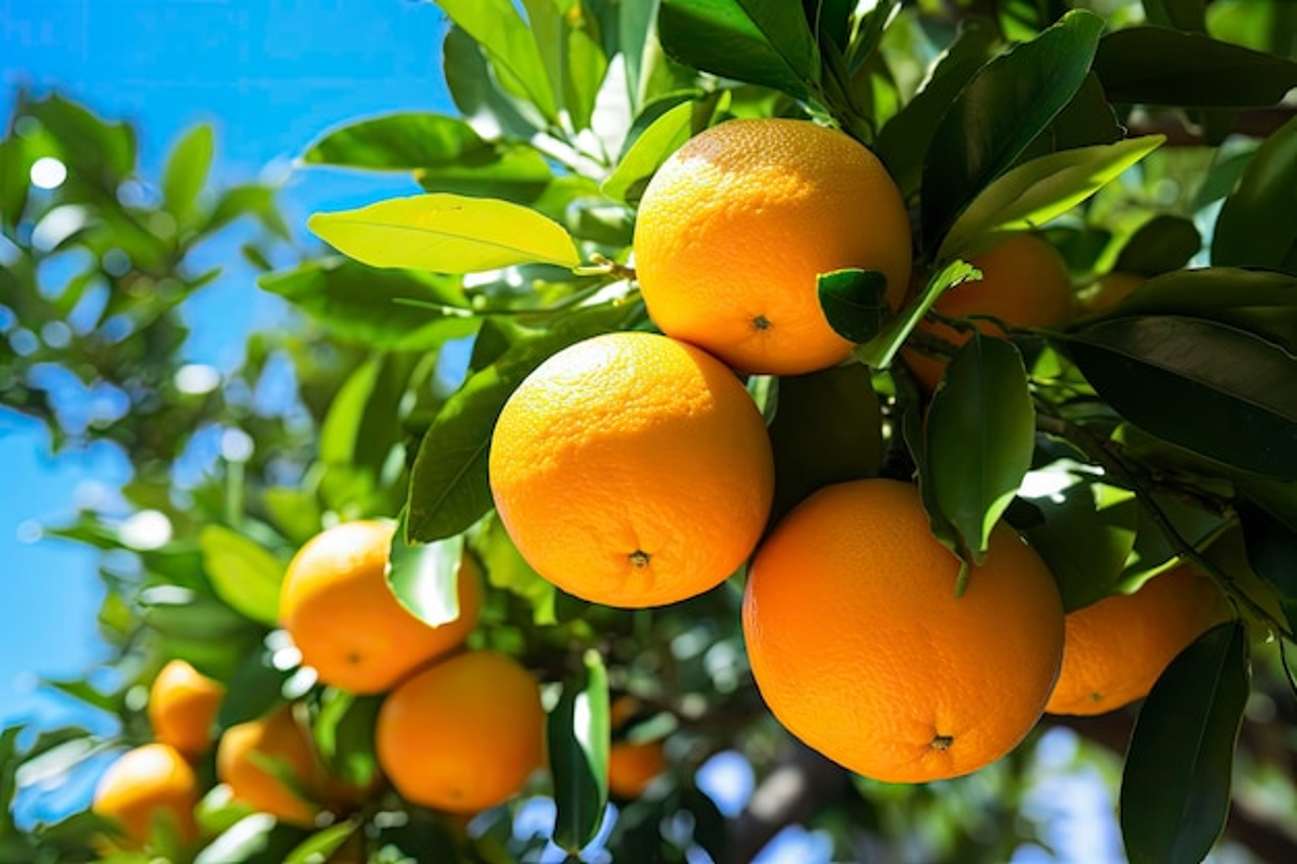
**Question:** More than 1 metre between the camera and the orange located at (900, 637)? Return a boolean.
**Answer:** False

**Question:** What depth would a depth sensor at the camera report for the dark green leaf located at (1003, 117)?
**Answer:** ~0.547 metres.

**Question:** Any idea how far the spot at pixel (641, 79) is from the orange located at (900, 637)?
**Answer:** ~0.241 metres.

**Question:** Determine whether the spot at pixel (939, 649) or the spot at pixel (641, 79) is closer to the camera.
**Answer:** The spot at pixel (939, 649).

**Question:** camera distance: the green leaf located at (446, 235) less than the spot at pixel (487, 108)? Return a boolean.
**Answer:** True

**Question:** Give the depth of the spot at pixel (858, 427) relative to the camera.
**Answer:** ~0.580 metres.

